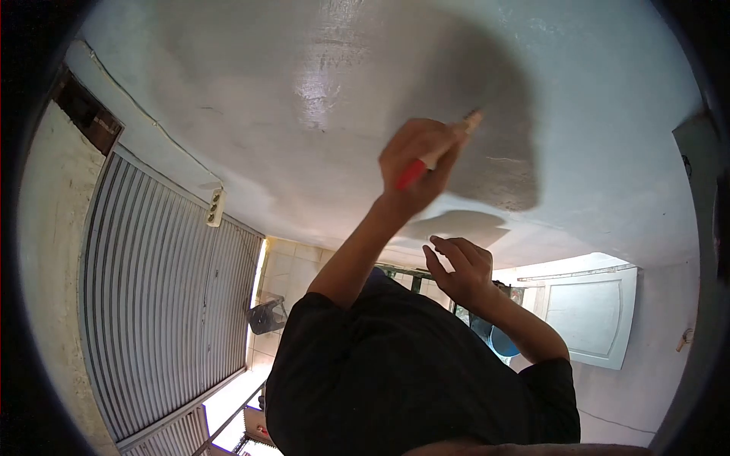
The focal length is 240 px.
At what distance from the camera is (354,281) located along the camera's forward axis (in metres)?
0.35

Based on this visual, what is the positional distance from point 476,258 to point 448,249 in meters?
0.04

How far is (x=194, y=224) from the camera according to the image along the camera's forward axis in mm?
1244

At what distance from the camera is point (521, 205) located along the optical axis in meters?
0.58

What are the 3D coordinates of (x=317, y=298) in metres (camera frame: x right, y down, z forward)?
(-0.094, 0.115, 0.367)

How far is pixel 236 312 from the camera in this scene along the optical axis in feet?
6.37

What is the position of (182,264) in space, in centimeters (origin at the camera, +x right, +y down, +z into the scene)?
(-127.2, 23.6, 115.0)

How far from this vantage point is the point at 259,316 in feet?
6.27

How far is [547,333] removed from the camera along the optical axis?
0.31 m

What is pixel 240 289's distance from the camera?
2055 mm

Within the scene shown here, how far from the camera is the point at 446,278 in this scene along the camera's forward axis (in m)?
0.34

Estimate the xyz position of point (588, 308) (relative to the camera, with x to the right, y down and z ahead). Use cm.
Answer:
(177.8, 66.1, 123.5)

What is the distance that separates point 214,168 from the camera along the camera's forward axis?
2.347ft
